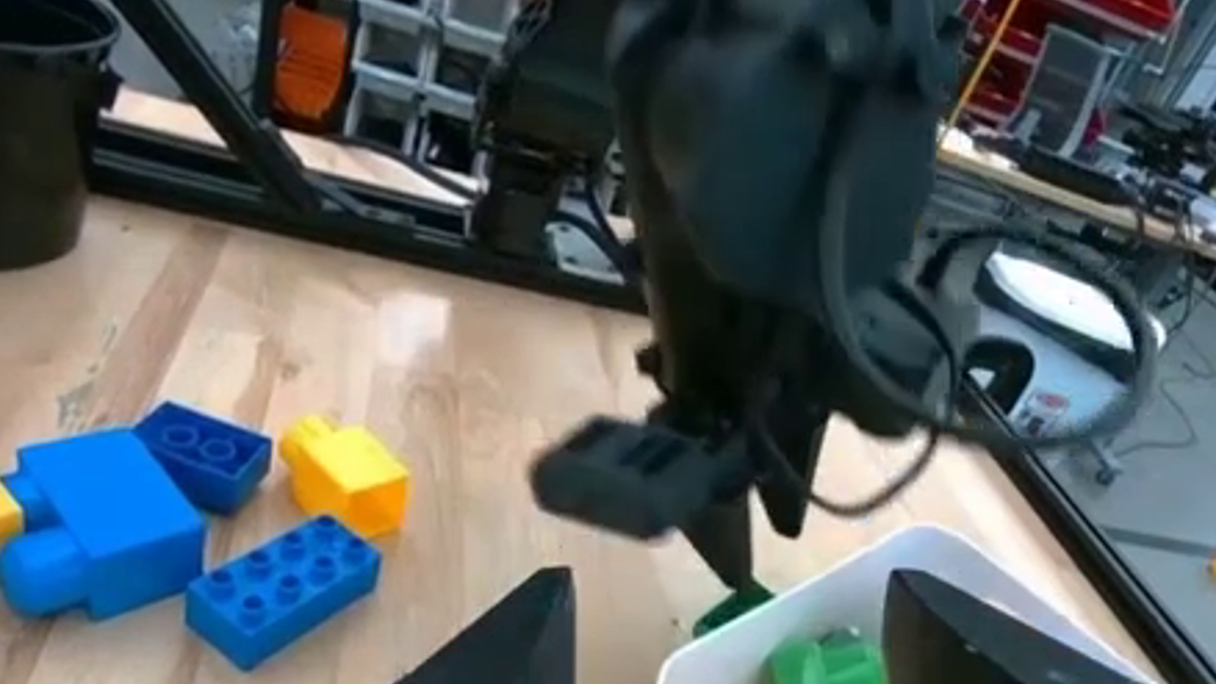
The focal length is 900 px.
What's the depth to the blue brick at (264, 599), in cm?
31.3 centimeters
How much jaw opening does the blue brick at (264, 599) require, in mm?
35 millimeters
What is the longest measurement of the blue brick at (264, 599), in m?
0.062 meters
